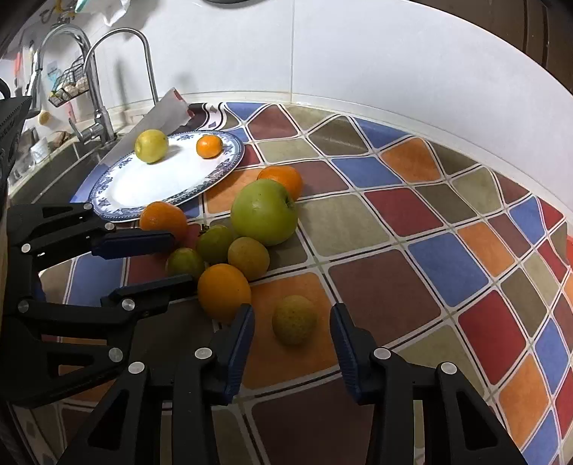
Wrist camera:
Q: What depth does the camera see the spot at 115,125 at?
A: Approx. 517 millimeters.
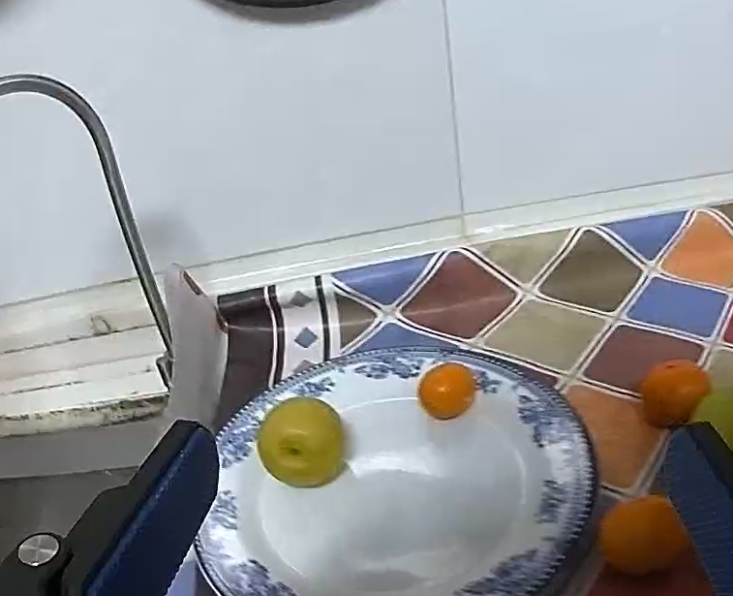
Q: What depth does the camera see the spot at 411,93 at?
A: Approx. 405 millimeters.
